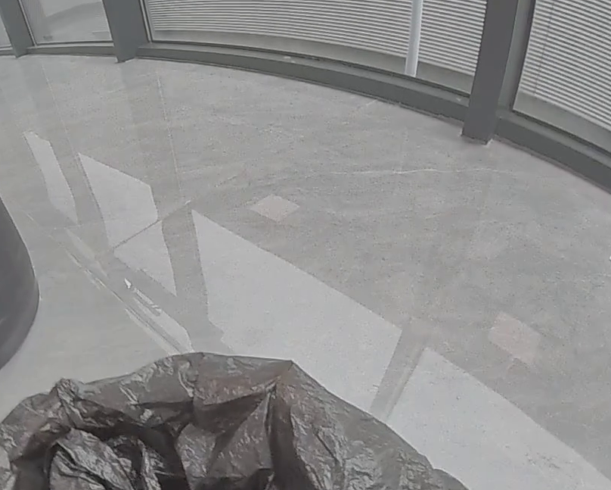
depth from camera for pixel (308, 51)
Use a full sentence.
Pixel (308, 51) is at a depth of 1.257 m.
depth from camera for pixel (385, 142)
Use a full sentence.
Pixel (385, 142) is at a depth of 0.917 m.
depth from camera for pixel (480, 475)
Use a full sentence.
Pixel (480, 475) is at a depth of 0.364 m.
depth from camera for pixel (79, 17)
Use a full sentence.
Pixel (79, 17) is at a depth of 1.827 m.
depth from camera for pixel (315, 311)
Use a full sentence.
Pixel (315, 311) is at a depth of 0.517 m.
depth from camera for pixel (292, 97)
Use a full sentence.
Pixel (292, 97) is at a depth of 1.127 m.
